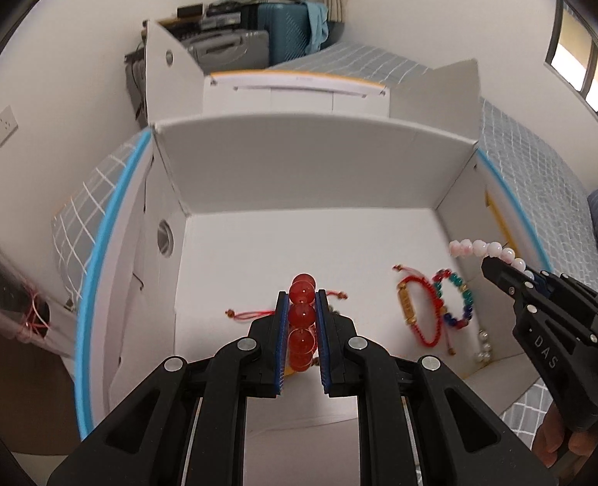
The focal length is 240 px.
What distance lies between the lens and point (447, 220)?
0.884 ft

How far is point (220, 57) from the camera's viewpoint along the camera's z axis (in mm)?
504

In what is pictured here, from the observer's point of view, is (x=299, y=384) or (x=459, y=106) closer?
(x=299, y=384)

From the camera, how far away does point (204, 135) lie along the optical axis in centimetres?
17.0

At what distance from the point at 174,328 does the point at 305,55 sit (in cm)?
103.2

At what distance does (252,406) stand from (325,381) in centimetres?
13.7

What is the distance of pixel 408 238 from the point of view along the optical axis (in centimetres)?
26.0

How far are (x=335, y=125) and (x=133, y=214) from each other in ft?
0.56

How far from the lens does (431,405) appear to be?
0.04 m

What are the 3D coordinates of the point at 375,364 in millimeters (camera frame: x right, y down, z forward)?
(23, 37, 63)

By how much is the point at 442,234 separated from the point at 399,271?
0.10m

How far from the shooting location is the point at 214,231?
9.53 inches

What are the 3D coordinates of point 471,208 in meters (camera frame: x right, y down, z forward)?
(0.202, -0.041, 0.223)

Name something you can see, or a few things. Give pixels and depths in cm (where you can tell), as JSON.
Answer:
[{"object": "red bead bracelet", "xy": [301, 316]}, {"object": "multicoloured bead bracelet", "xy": [457, 298]}, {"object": "red cord bracelet", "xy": [412, 314]}, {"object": "white box floor", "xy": [263, 252], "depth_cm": 23.4}]

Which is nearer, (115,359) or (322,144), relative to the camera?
(115,359)

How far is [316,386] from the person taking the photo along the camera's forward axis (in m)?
0.17

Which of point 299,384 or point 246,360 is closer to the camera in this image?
point 246,360

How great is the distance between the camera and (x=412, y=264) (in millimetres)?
241
